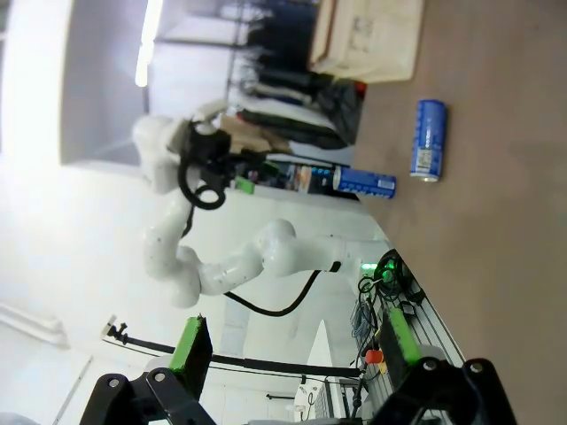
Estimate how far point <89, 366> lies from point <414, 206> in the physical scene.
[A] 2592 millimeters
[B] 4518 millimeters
A
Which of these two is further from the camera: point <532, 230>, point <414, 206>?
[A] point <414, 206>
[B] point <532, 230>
A
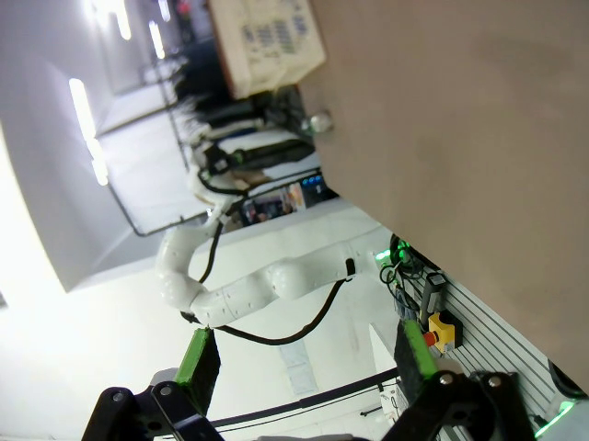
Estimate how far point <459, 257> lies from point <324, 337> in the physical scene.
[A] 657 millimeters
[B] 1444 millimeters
B
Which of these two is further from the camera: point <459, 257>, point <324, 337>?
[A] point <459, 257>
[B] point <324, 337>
B
